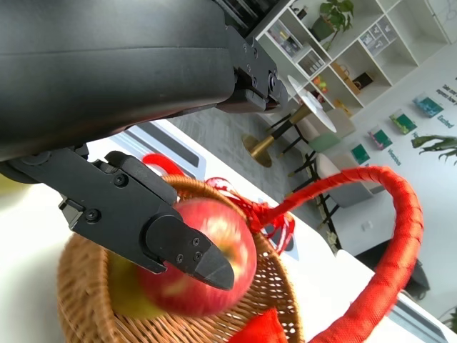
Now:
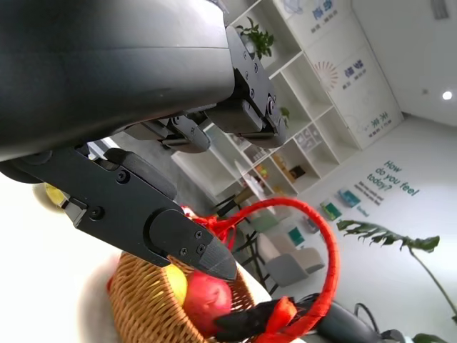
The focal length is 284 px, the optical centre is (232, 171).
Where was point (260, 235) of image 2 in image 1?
[319, 155]
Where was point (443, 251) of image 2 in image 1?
out of view
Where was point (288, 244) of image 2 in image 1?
[351, 163]
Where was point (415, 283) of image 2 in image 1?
out of view
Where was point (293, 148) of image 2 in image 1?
[358, 52]
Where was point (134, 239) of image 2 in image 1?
on the gripper
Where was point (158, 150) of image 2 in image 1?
hidden
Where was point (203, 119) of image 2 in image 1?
[250, 30]
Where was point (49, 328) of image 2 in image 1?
out of view
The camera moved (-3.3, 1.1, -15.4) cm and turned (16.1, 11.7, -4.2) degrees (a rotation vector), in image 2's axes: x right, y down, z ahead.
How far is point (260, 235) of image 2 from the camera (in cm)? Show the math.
In image 1: (319, 155)
Lens distortion: small
Corrected for the turn = (319, 155) rotated by (-16.1, -11.7, 4.2) degrees = (258, 239)
Parallax in y = 239 - 235 = 4 px, too small to triangulate
Depth ≈ 293.3 cm
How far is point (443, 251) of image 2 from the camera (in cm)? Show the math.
In image 1: out of view, so can't triangulate
Depth ≈ 240.8 cm
